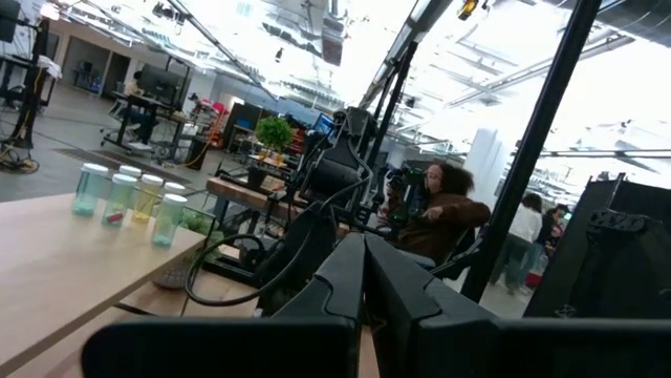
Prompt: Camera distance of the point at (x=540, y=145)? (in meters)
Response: That's 0.692 meters.

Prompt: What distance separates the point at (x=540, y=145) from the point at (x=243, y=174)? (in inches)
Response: Around 68.8 inches.

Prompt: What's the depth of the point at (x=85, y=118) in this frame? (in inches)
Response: It's about 204.4 inches away.

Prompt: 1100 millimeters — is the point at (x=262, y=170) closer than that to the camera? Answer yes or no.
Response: No.

